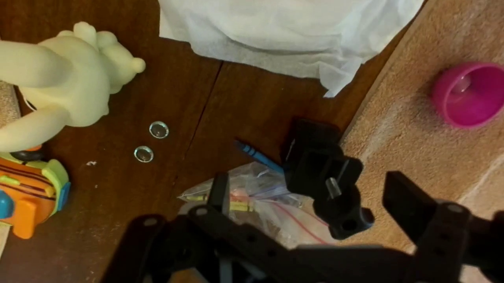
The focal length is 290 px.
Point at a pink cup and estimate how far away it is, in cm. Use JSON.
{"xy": [472, 102], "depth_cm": 26.9}
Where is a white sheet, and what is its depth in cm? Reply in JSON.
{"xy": [283, 35], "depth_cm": 23.9}
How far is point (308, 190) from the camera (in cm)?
25.1
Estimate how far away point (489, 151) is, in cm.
30.9
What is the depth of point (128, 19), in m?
0.242
